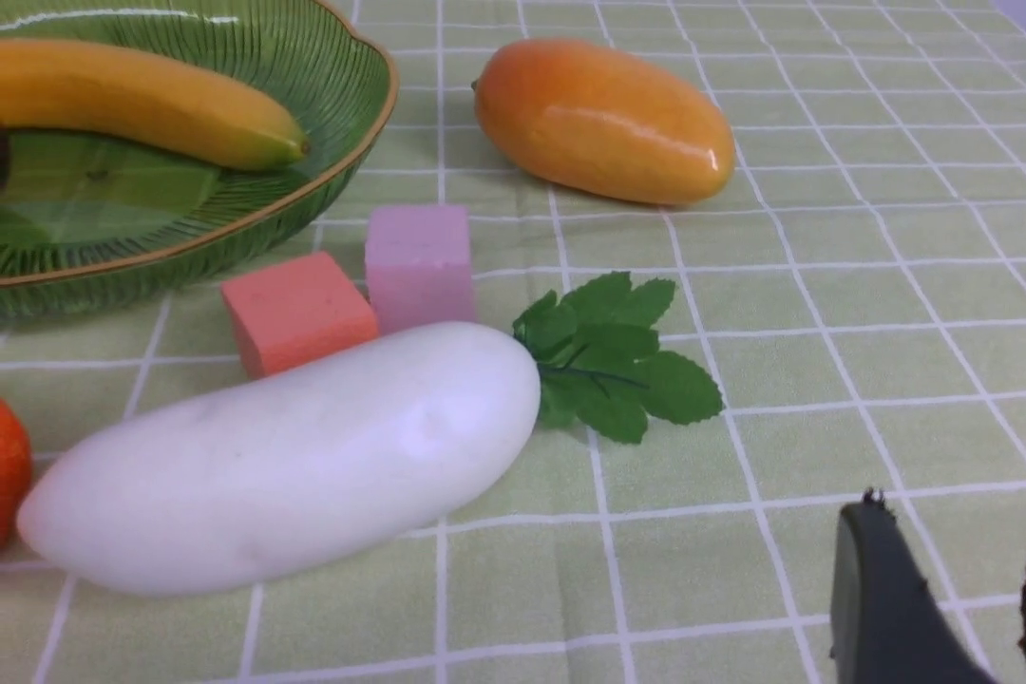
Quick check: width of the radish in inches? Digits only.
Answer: 1.9
